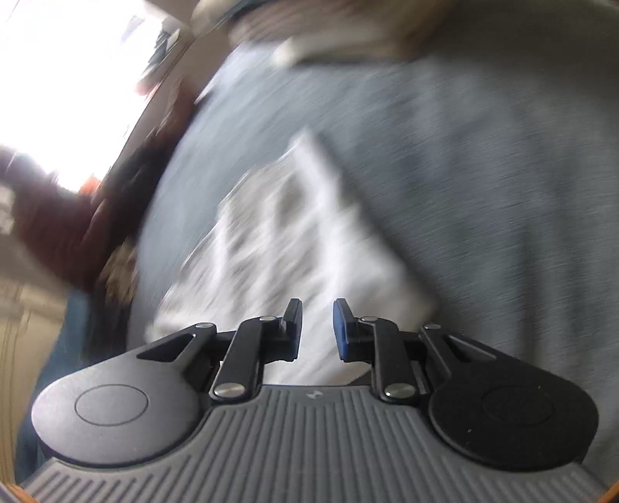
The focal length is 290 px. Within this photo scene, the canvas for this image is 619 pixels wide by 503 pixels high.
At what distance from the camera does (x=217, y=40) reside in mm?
1194

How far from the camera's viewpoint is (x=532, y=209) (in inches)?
5.92

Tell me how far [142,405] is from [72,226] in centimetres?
111.4

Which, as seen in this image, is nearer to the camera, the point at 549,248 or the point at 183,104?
the point at 549,248

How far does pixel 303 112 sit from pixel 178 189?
1.410 ft

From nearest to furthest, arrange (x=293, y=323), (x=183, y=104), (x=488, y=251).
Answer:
(x=293, y=323) → (x=488, y=251) → (x=183, y=104)

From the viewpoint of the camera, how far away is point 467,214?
0.598ft

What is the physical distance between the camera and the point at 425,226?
19.8 centimetres

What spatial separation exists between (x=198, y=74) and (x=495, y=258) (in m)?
1.687

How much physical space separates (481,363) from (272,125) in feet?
1.305

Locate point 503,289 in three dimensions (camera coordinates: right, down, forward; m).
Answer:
(0.115, 0.025, 0.151)

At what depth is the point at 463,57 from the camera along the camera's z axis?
20.7cm

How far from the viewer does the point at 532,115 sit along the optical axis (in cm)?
15.9

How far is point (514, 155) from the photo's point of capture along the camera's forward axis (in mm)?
166

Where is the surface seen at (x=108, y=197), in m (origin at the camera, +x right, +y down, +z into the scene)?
(-0.750, -0.187, 0.827)

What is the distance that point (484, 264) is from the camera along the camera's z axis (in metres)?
0.164

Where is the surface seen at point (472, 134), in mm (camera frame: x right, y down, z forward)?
(123, -91, 192)

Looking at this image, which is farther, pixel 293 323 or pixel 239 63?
pixel 239 63

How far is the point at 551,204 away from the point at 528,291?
0.060 m

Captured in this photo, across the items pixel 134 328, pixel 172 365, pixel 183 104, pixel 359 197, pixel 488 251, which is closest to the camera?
pixel 172 365

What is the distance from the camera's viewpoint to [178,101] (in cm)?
78.4

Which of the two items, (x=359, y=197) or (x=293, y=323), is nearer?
(x=293, y=323)

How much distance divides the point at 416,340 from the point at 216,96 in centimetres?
88.8
